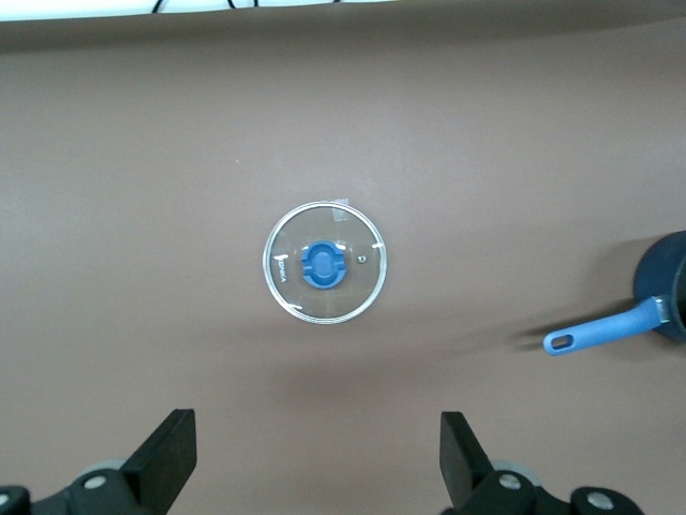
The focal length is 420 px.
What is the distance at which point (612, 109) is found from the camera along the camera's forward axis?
572 mm

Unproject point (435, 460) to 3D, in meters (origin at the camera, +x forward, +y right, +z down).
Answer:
(0.602, 0.130, 0.289)

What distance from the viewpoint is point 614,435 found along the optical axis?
1.959ft

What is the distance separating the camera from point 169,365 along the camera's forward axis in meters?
0.598

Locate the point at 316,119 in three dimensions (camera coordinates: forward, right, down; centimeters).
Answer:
(57.7, -4.1, -19.8)

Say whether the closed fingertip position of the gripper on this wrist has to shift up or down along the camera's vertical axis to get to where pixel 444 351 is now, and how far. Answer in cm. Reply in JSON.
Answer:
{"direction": "down", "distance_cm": 6.5}

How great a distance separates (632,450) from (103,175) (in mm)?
857

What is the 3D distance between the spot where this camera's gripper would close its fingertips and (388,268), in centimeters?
43.2

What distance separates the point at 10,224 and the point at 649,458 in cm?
98.0

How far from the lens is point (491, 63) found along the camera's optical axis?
1.872 feet

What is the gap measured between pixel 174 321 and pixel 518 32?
629mm

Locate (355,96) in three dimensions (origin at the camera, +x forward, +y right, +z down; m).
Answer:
(0.575, 0.012, -0.230)

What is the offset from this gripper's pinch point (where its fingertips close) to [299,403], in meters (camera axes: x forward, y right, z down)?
(0.435, -0.057, 0.142)

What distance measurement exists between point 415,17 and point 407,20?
0.011m

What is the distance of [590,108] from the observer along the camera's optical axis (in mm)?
572

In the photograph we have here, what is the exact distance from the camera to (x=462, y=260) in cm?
58.6

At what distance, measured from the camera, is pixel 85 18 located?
0.572m

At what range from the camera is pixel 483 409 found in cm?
59.7

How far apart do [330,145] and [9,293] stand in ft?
1.670

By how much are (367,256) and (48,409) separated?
51.7 centimetres

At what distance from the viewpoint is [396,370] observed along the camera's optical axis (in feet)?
1.952

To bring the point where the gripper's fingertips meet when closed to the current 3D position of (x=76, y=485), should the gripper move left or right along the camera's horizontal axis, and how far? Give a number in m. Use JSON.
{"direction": "left", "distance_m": 0.057}
